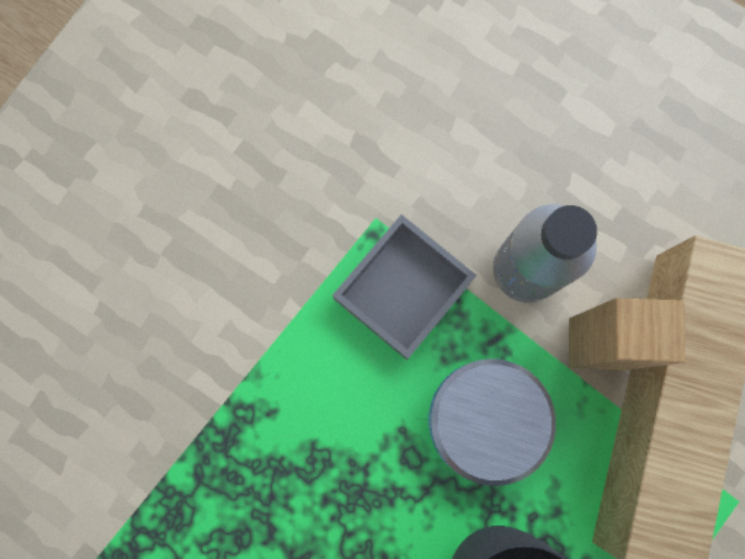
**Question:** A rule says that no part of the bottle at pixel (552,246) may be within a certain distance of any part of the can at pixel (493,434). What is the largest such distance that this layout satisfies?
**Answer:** roughly 0.048 m

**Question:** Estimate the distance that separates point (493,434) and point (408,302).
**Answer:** roughly 0.113 m

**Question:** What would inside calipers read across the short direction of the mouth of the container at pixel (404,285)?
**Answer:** roughly 0.060 m

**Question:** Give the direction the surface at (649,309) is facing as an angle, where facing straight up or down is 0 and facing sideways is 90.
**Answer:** roughly 0°

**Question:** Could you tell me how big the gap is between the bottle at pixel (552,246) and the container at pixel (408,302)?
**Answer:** roughly 0.017 m

